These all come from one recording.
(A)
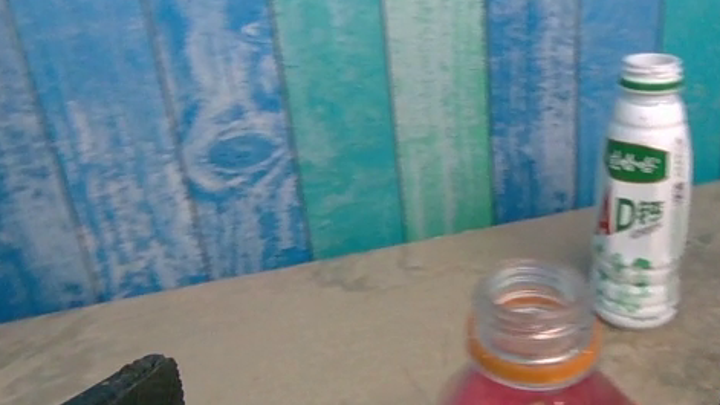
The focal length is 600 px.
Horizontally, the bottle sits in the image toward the right.
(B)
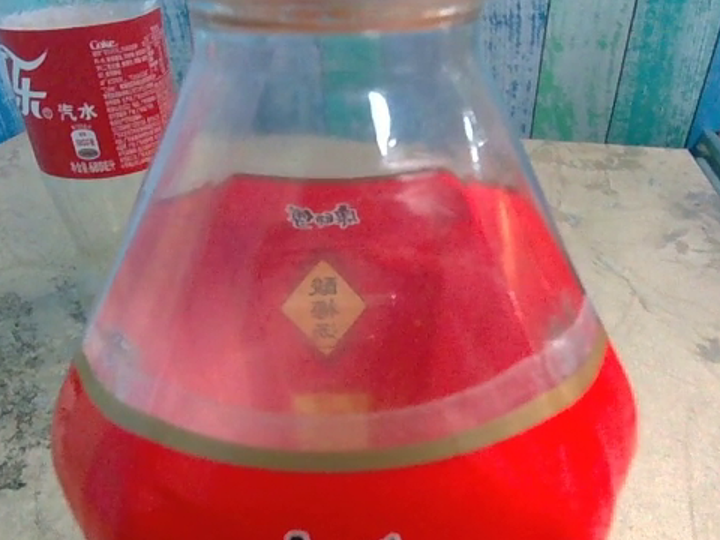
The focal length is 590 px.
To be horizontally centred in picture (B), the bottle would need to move right.
